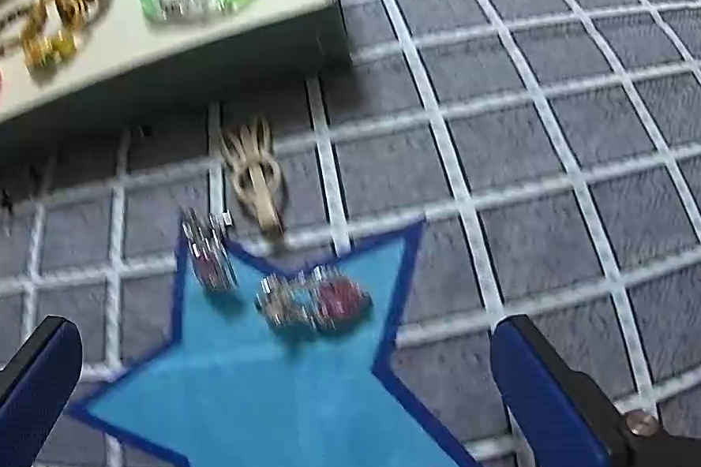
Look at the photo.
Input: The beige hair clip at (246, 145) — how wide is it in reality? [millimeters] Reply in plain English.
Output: roughly 19 millimetres
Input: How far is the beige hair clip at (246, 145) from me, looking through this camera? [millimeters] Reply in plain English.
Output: Maybe 188 millimetres.
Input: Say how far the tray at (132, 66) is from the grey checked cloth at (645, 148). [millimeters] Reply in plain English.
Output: Straight line: 199 millimetres.
